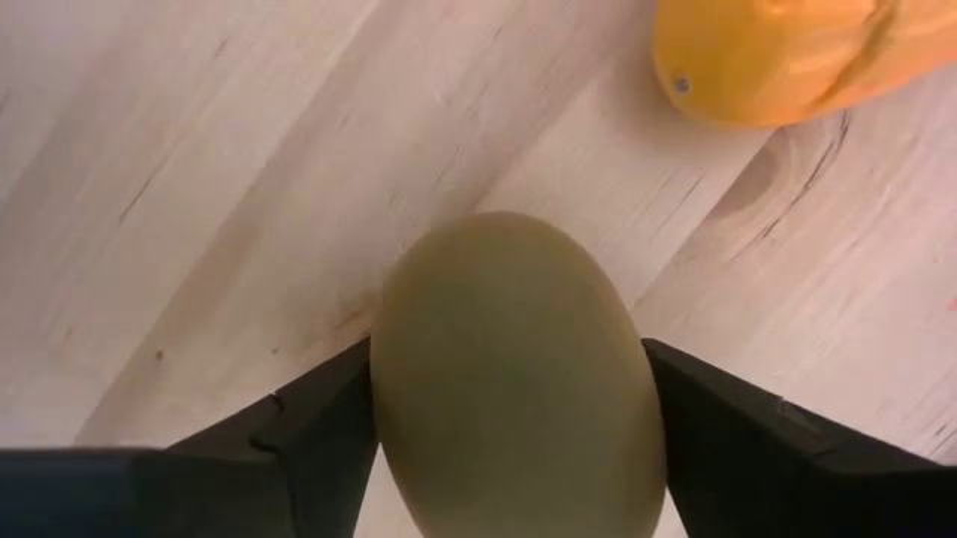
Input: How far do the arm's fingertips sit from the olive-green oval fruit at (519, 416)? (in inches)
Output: about 1.2 inches
